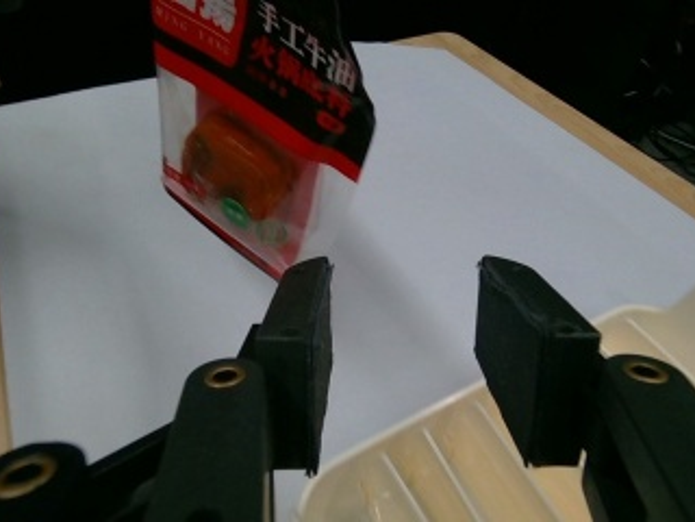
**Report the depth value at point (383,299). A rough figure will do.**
About 0.32 m

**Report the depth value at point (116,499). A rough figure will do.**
About 0.06 m

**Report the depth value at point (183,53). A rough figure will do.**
About 0.20 m

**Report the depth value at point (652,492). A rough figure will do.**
About 0.05 m

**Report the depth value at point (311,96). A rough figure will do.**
About 0.17 m

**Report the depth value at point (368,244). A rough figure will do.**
About 0.36 m

